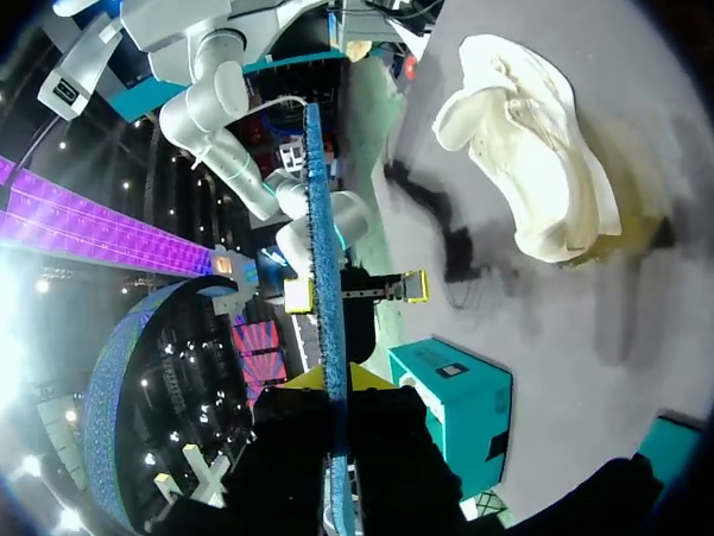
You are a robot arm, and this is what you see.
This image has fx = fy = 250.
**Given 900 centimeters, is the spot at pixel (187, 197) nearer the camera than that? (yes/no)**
yes

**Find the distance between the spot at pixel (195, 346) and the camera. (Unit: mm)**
About 5282 millimeters from the camera.

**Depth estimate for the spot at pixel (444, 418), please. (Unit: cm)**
32.4 centimeters.

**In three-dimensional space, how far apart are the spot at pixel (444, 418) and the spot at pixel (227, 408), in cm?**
I get 763.4 centimeters.

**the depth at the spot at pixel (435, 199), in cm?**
Looks like 52.8 centimeters.

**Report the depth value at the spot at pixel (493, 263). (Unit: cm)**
37.6 centimeters from the camera.

